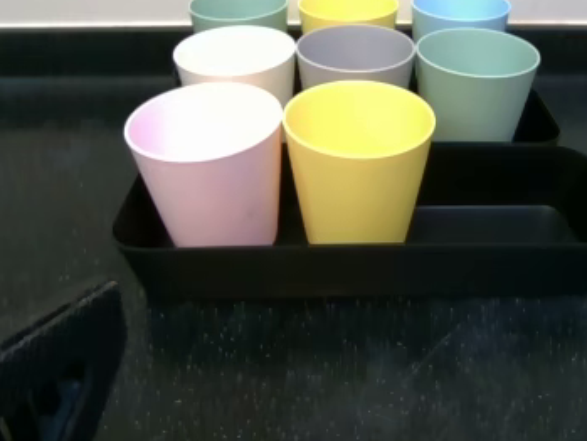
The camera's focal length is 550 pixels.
[request] Looking down the gripper's axis, how far ahead of the tips is the tray at column 367, row 265? A rough figure will do. Write numbers in words.
[reply] six inches
